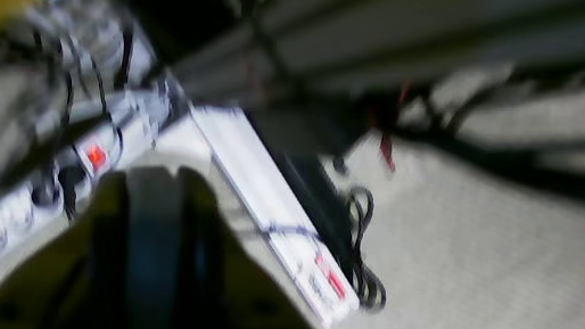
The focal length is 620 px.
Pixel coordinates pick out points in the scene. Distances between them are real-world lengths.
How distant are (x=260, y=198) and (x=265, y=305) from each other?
793 mm

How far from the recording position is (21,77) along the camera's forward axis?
2.595 ft

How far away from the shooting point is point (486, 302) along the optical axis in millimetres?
1093

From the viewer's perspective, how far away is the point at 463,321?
3.552 feet

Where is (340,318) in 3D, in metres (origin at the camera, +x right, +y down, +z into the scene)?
(0.073, 0.246, 1.012)

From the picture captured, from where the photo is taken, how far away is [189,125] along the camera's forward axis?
0.840 meters

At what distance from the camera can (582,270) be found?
1144 mm

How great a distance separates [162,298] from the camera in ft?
0.302

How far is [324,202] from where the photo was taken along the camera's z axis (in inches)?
35.65

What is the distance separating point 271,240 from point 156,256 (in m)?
0.804

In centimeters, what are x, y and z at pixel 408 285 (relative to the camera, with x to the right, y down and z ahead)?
(17.7, 19.6, 104.6)

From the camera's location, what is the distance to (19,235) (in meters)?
0.740

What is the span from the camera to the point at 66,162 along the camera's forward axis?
748 millimetres

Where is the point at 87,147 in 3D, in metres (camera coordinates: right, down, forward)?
(-0.259, -0.024, 0.758)
